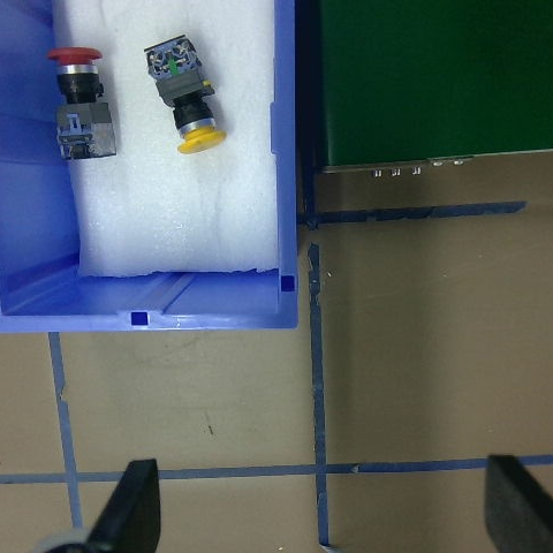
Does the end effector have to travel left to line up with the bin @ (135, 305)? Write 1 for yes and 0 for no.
1
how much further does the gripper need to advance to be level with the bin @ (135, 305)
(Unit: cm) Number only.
18.2
